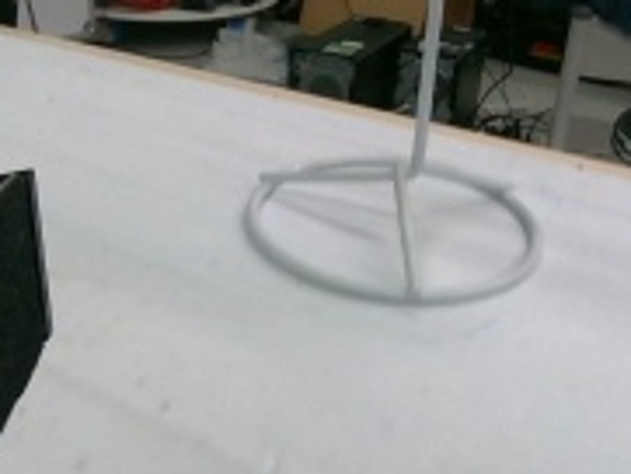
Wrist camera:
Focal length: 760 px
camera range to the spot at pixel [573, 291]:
319 millimetres
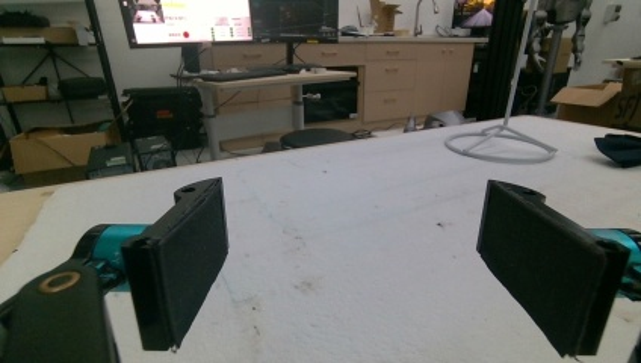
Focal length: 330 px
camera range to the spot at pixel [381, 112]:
2731 millimetres
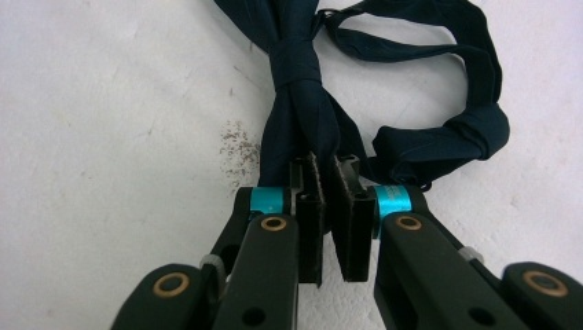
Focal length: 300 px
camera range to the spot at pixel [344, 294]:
115 millimetres
